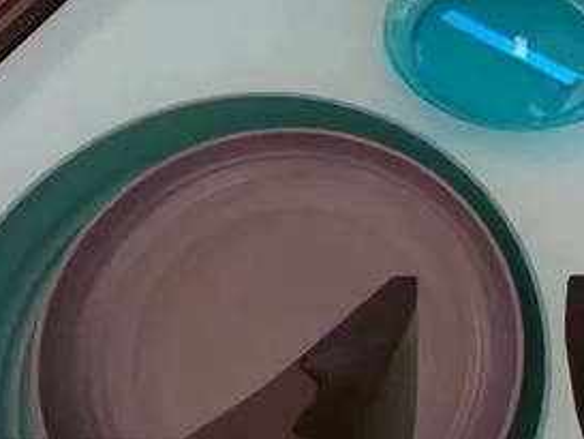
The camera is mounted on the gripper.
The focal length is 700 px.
- measured depth of the surface at (67, 129) (cm): 39.2
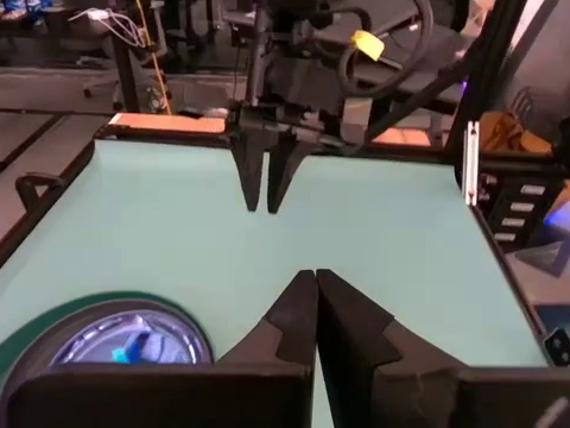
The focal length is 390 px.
- measured depth of the surface at (49, 149) (cm): 251.0
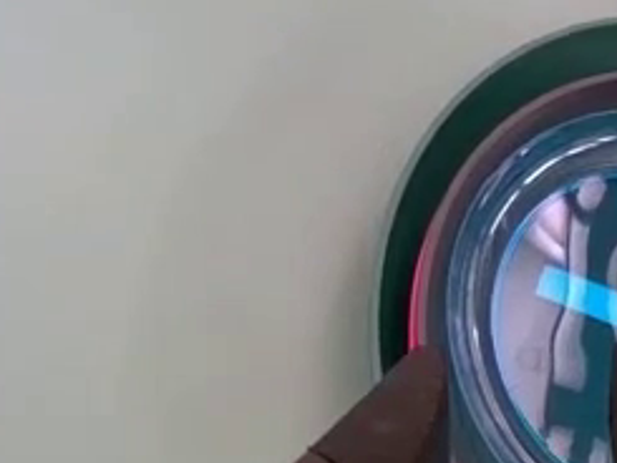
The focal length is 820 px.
- measured depth of the surface at (66, 51) (cm): 31.3
